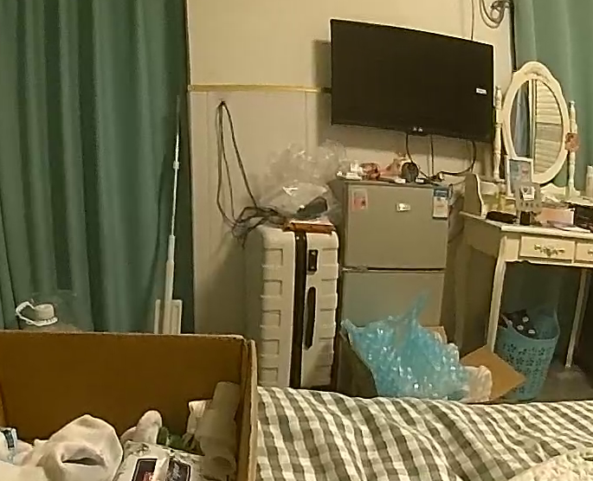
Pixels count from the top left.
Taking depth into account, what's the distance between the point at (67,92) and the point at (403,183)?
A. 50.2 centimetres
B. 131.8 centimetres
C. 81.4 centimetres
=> B. 131.8 centimetres
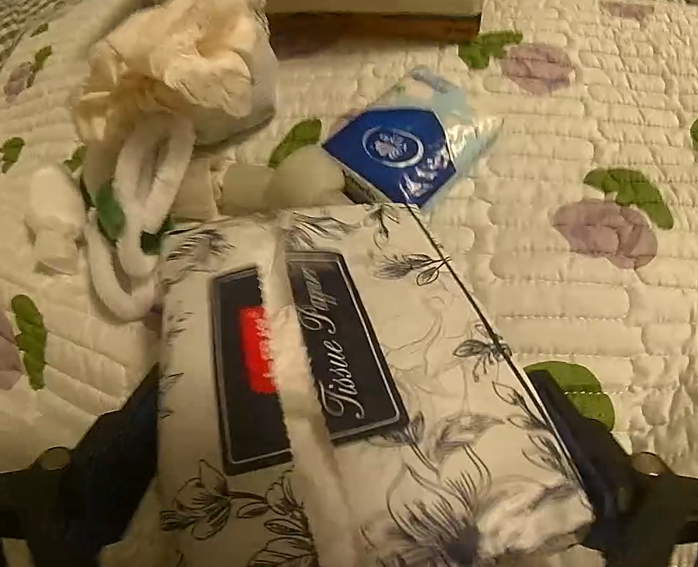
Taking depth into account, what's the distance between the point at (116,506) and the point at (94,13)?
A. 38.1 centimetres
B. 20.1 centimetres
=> A. 38.1 centimetres
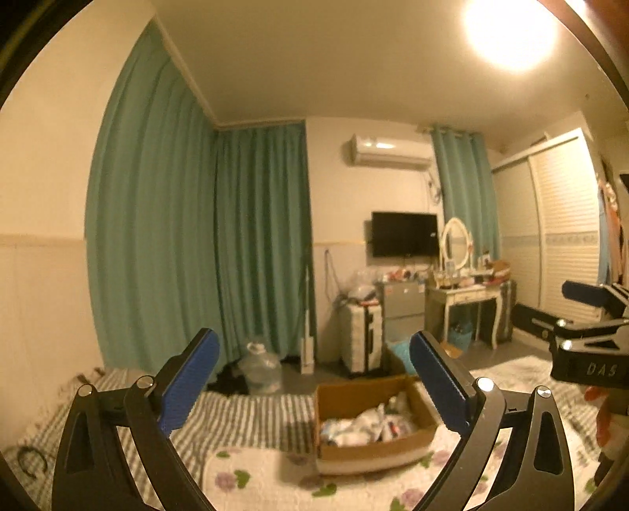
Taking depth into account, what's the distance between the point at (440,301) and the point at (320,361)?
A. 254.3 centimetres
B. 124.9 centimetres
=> B. 124.9 centimetres
